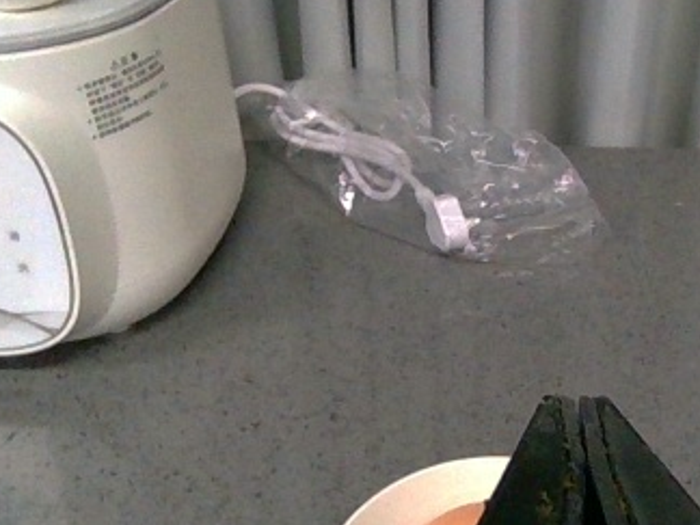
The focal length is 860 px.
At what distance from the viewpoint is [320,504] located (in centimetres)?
37.1

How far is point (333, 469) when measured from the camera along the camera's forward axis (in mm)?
386

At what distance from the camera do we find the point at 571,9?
618 millimetres

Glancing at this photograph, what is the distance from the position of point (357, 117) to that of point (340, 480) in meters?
0.291

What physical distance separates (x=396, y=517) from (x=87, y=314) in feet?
0.624

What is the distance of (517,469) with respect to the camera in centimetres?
8.3

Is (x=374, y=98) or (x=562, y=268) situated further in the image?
(x=374, y=98)

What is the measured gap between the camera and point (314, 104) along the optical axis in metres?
0.620

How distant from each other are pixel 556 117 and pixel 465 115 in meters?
0.108

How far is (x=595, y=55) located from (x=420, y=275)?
246 mm

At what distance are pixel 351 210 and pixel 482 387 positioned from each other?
0.183 m

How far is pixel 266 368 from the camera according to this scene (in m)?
0.447

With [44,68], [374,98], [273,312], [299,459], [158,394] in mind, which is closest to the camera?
[44,68]

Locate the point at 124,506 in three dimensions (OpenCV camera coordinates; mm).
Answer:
(-92, 101, 380)

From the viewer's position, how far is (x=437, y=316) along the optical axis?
473 mm

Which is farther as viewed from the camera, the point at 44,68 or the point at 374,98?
the point at 374,98

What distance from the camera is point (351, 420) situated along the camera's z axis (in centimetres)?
41.1

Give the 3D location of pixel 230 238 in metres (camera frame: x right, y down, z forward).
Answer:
(-0.073, -0.015, 0.554)

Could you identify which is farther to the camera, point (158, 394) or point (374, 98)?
point (374, 98)

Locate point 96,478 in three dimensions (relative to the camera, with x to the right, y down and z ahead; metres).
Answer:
(-0.108, 0.093, 0.395)

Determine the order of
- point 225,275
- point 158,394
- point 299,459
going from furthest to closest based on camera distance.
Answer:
1. point 225,275
2. point 158,394
3. point 299,459

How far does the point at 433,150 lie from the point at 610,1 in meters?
0.180

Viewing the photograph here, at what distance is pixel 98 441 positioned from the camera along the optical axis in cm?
41.4
